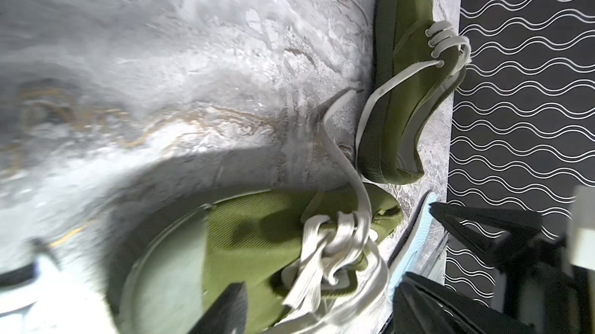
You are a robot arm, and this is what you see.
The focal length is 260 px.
**Question:** From the wrist camera view, how far is the shoe at x=246, y=238 from the fingertips?
A) 80 mm
B) 45 mm
**Answer:** A

